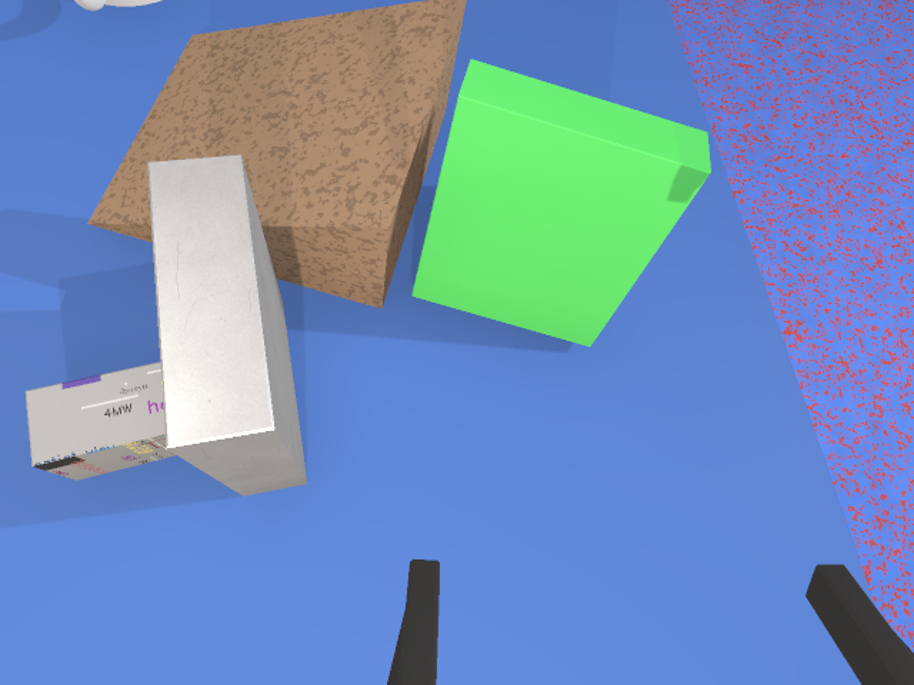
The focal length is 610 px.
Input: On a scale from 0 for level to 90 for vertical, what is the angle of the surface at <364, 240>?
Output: 90 degrees
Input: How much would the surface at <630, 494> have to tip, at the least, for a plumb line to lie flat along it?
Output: 90 degrees
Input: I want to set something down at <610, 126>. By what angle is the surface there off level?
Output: 15 degrees
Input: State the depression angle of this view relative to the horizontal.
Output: 68 degrees
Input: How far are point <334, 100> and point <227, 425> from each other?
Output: 19.6 cm
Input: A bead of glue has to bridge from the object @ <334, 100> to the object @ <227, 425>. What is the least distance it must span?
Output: 1.3 cm
